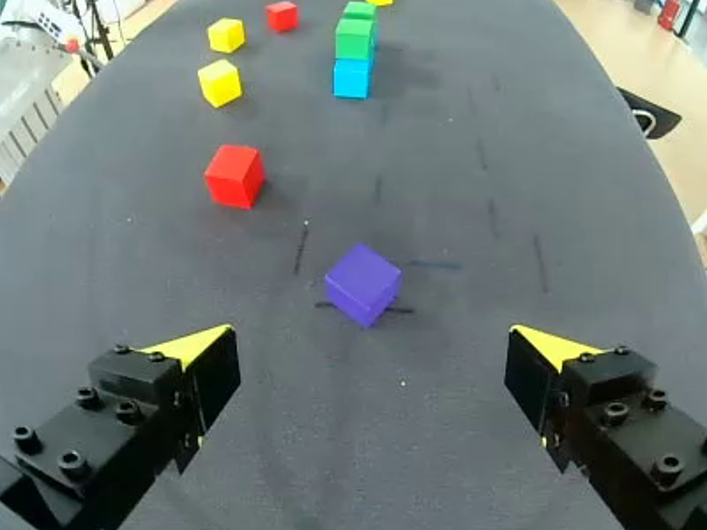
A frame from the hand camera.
### Camera distance of the purple cube at (361, 283)? Round it.
about 19 cm

### Is pixel (446, 384) out past 32 cm from the camera? (yes/no)
no

### In this image, which is closer: pixel (562, 419) or pixel (432, 384)?
pixel (562, 419)

### What's the 3D distance pixel (516, 467) to the purple cube at (361, 283)? Round it.
about 13 cm

### So how far is pixel (562, 419) from pixel (432, 384)? Round it.
about 12 cm

### How much distance separates the camera from pixel (225, 345)? Round it.
about 11 cm

